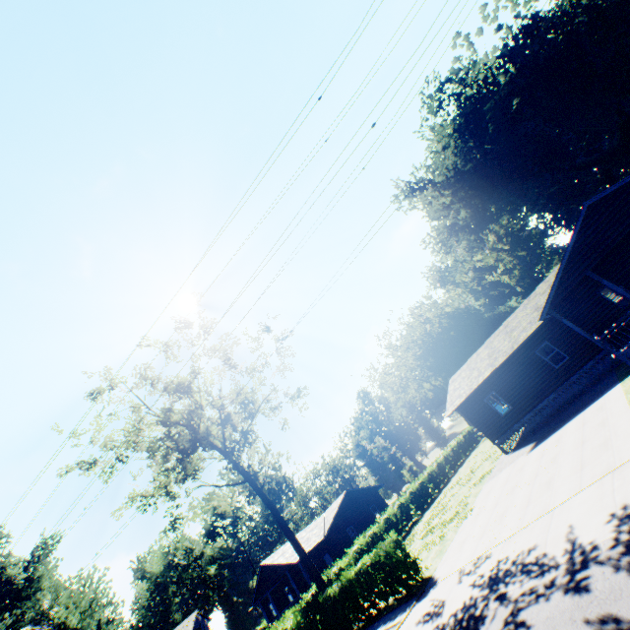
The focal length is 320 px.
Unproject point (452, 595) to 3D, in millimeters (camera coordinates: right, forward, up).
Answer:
(4533, 10398, -9245)

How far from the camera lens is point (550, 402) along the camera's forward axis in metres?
21.1

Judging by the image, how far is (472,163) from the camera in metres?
40.7

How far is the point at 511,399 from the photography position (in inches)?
890

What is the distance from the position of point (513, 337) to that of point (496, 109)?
88.7ft

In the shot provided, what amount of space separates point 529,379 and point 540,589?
17.7 metres

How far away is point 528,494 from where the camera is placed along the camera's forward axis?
12.9 metres

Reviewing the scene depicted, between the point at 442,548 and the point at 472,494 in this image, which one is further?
the point at 472,494

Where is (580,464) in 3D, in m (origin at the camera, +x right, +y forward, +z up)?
(9.53, 11.31, -5.36)

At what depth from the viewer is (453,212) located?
143 ft

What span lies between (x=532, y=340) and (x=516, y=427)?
6402mm

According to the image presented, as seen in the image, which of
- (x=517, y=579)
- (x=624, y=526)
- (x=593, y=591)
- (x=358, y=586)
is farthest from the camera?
(x=358, y=586)

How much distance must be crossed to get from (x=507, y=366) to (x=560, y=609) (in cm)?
1895

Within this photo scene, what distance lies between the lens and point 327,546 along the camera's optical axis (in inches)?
1356

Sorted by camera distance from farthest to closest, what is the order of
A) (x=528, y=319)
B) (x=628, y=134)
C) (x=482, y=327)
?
(x=482, y=327) > (x=628, y=134) > (x=528, y=319)

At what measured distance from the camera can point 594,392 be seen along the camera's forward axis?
18.2 metres

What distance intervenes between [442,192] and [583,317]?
1090 inches

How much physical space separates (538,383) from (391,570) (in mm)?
15419

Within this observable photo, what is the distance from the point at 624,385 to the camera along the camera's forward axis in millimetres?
14844

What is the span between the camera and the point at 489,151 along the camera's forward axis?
38.6 m

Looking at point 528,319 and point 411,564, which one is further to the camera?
point 528,319

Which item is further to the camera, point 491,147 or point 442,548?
point 491,147

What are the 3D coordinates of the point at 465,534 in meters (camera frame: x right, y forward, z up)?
(7.20, 15.10, -10.50)
